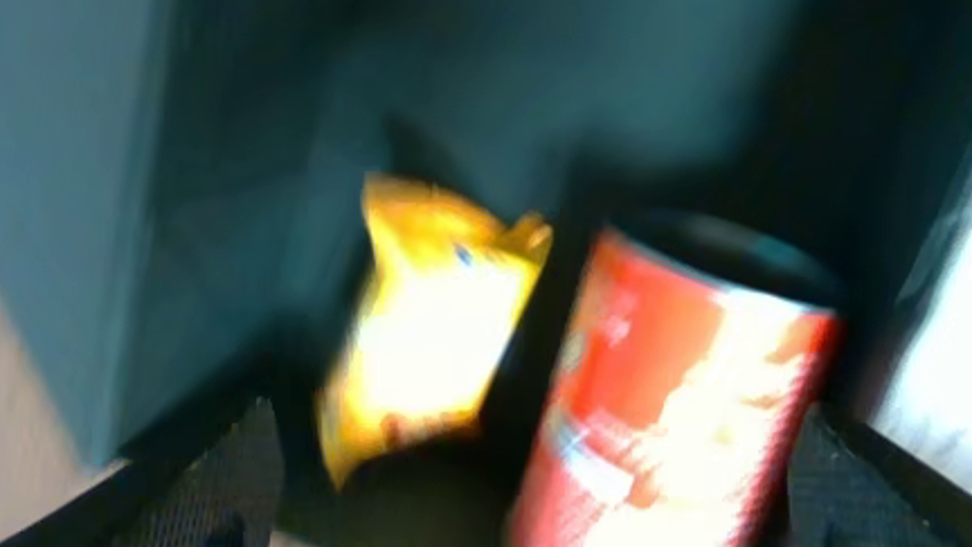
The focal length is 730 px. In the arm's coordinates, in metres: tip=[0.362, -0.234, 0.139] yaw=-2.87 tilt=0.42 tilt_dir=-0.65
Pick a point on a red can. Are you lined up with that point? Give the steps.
Red can: at (700, 327)
Spot straight below the gripper: (620, 278)
Gap right in the image ≈ 0.020 m
Gap up in the image ≈ -0.009 m
Image right, in the arm's axes = (cos(yaw), sin(yaw)) = (cos(-2.87), sin(-2.87)) = (-0.963, -0.268)
Image up, in the arm's axes = (-sin(yaw), cos(yaw)) = (0.268, -0.963)
Move = gap right × image right + gap up × image up = 0.020 × (-0.963, -0.268) + (-0.009) × (0.268, -0.963) = (-0.022, 0.003) m
New position = tip + move = (0.362, -0.234) + (-0.022, 0.003) = (0.340, -0.231) m
Length of the move = √((-0.022)² + 0.003²) = 0.022 m
Lined up (within 0.02 m)? 0.022 ≥ 0.02, so no
